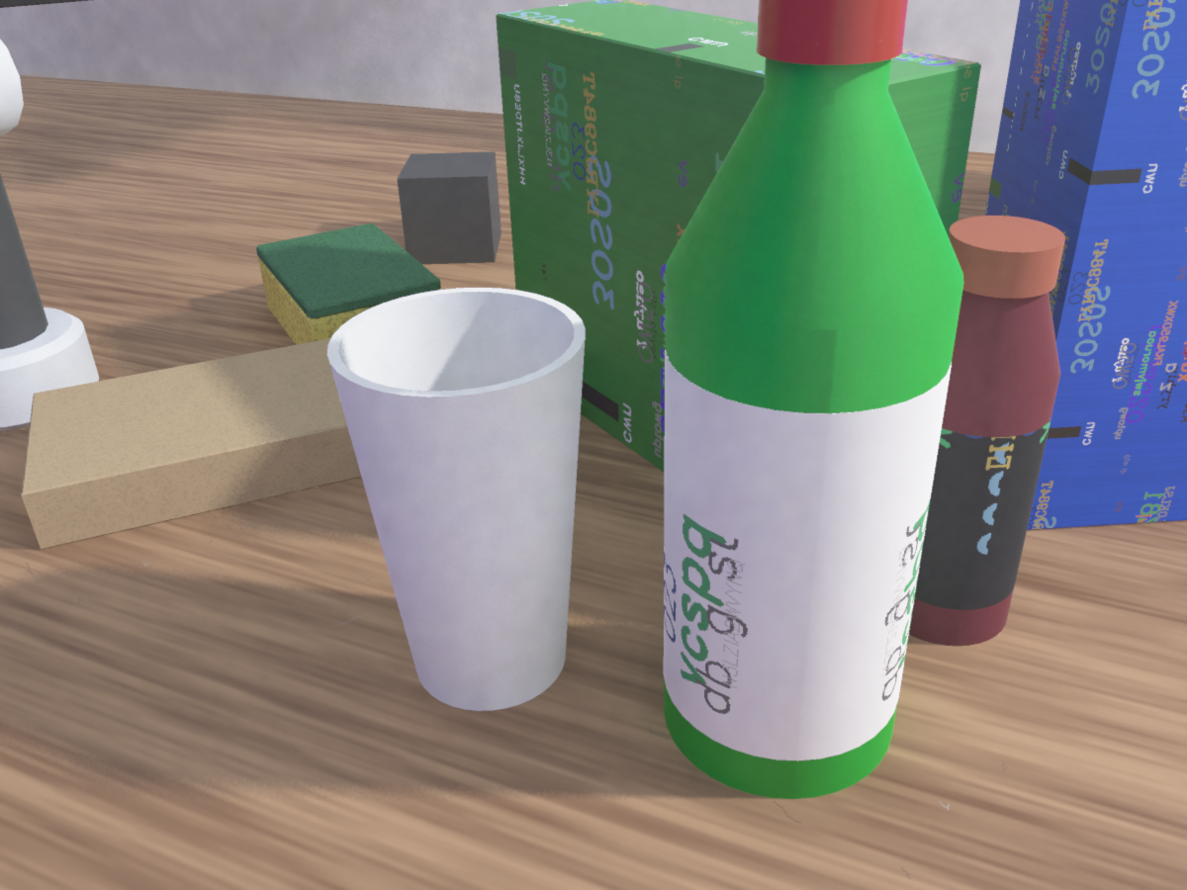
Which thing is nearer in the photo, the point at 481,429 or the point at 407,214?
the point at 481,429

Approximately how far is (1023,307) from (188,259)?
0.540 meters

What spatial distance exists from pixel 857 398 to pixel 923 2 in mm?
720

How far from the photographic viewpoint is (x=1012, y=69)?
0.372 meters

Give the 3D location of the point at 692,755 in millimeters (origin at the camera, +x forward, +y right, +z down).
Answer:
(299, 28, 88)

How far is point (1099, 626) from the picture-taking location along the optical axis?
34.5 cm

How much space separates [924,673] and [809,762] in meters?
0.067

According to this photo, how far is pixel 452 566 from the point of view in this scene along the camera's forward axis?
28.6cm

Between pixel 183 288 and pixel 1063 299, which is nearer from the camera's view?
pixel 1063 299

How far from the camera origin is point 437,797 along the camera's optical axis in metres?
0.293

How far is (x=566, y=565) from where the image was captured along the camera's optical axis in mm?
311

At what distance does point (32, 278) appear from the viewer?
0.484 meters

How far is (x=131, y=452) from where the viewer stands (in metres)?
0.411

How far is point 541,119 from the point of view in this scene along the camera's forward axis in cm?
42.7

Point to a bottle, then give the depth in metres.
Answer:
[803,414], 0.228 metres

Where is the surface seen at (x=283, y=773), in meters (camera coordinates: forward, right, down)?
(0.302, -0.089, 0.094)

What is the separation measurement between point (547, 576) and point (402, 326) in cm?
8.4

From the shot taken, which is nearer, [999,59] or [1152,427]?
[1152,427]
